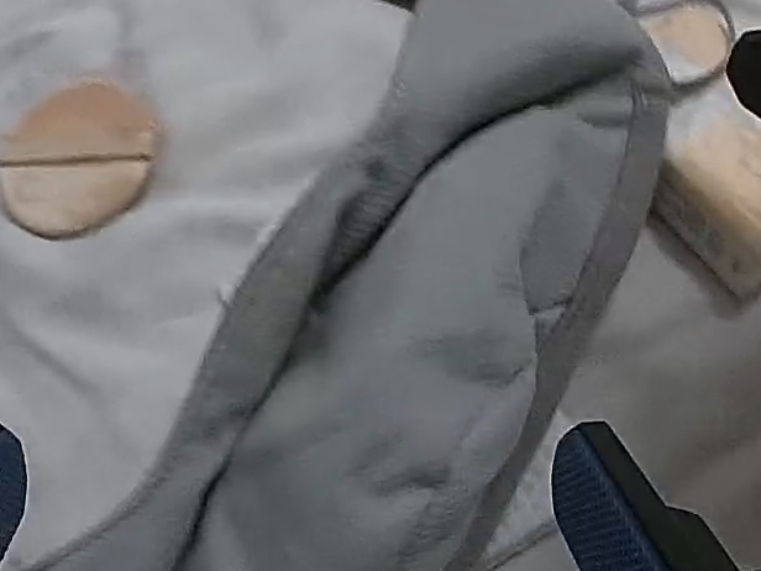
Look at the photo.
To place the grey drawstring bag near column 377, row 375 at the round beige puff near column 80, row 177, the robot would have to move it horizontally to the left in the image.
In terms of distance from the viewer, the grey drawstring bag near column 377, row 375 is, compared with the round beige puff near column 80, row 177, closer.
For the grey drawstring bag near column 377, row 375 versus the round beige puff near column 80, row 177 in the camera frame, the vertical direction is down.
